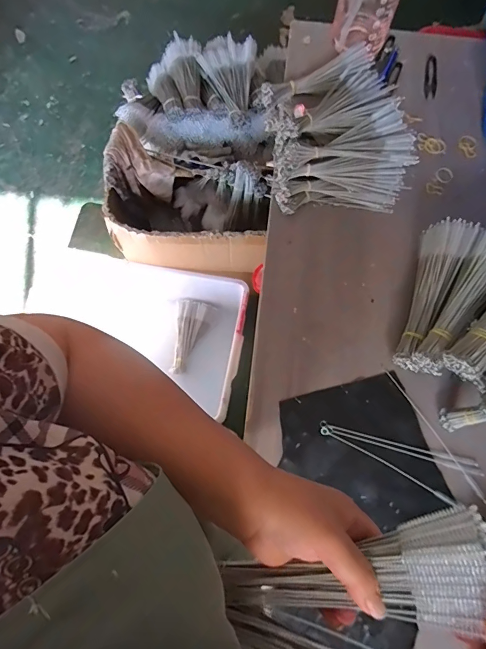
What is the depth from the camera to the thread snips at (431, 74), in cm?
78.6
